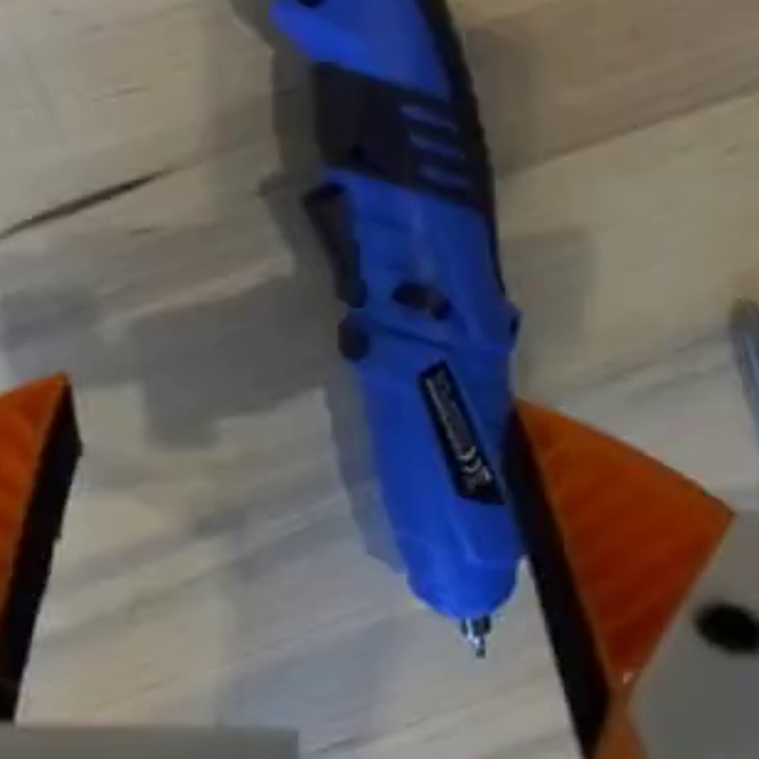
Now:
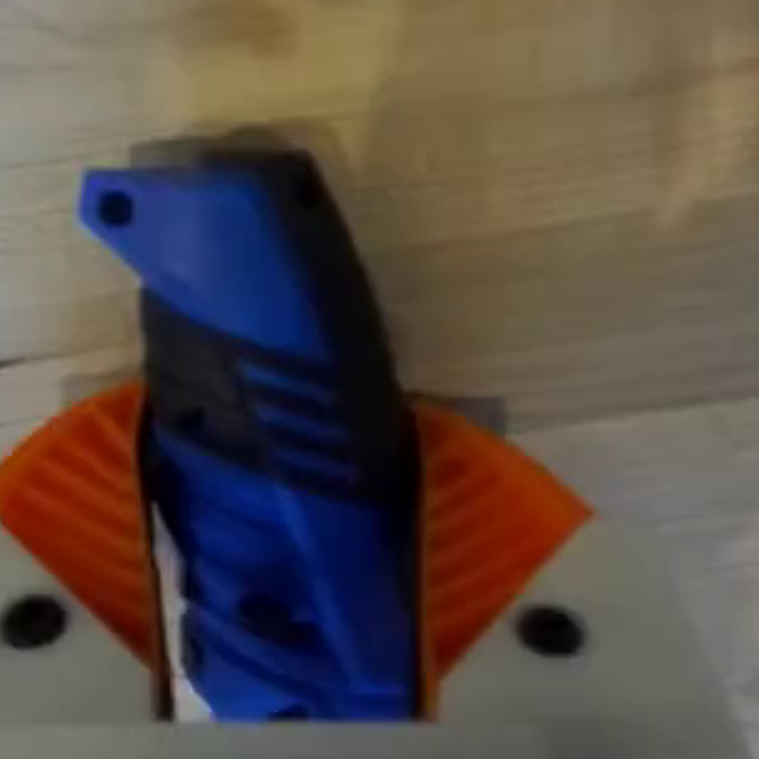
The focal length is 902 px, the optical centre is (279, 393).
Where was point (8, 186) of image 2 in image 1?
[144, 35]
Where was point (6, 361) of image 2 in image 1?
[153, 175]
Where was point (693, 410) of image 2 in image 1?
[637, 137]
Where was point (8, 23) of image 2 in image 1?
out of view
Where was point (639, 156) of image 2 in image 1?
out of view
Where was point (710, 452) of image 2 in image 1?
[652, 167]
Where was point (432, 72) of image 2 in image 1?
out of view
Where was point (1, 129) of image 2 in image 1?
out of view
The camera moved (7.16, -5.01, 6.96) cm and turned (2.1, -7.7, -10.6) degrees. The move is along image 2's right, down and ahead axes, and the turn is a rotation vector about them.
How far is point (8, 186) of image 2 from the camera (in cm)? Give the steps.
Same point in image 1: (144, 35)
Lens distortion: small
With the camera's turn undone = (144, 35) rotated by (-2.1, 7.7, 10.6) degrees = (330, 67)
Disparity in x = 330 - 8 = 322 px
Pixels from centre = 330 - 279 = 51 px
Depth = (focal length * move right - pixels from centre * move ahead) / disparity = (902 * 7.16 - 51 * 6.96) / 322 = (6458.32 - 354.96) / 322 = 6103.36 / 322 = 19.0 cm
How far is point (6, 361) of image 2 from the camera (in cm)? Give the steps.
Same point in image 1: (153, 175)
Lens distortion: small
With the camera's turn undone = (153, 175) rotated by (-2.1, 7.7, 10.6) degrees = (313, 203)
Disparity in x = 313 - 6 = 307 px
Pixels from centre = 313 - 279 = 34 px
Depth = (focal length * move right - pixels from centre * move ahead) / disparity = (902 * 7.16 - 34 * 6.96) / 307 = (6458.32 - 236.64) / 307 = 6221.68 / 307 = 20.3 cm
